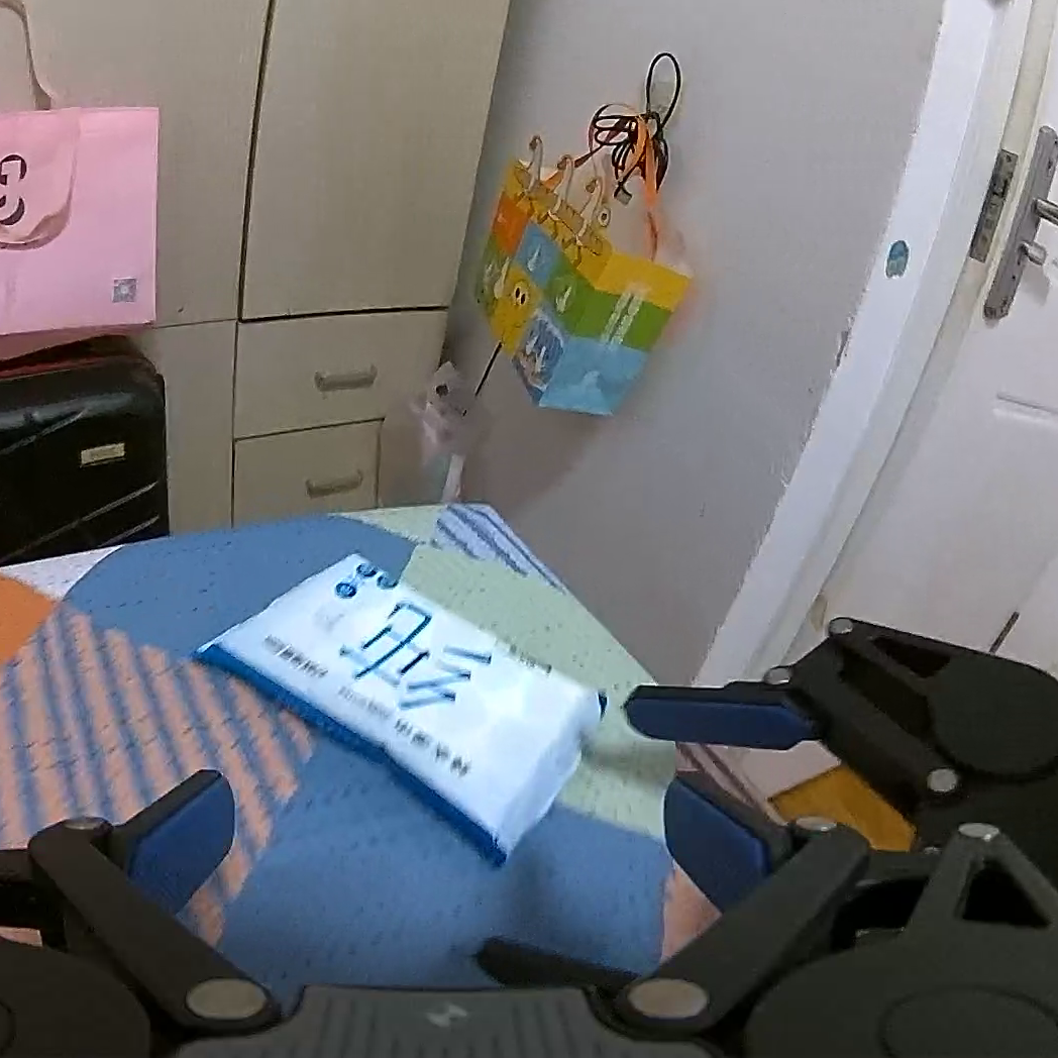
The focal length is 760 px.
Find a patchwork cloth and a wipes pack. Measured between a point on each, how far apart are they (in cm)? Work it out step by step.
Patchwork cloth: pixel (4, 704), depth ≈ 23.1 cm
Wipes pack: pixel (481, 727), depth ≈ 24.2 cm
Difference in the image plane ≈ 16.6 cm
Depth difference = 24.2 − 23.1 = 1.1 cm
Total distance = √(difference in the image plane² + depth difference²) = √(16.6² + 1.1²) = 16.6 cm
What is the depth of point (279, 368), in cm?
104.2
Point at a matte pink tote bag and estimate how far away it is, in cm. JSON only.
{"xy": [15, 225], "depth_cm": 61.6}
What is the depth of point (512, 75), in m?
0.903
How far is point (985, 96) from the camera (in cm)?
43.4
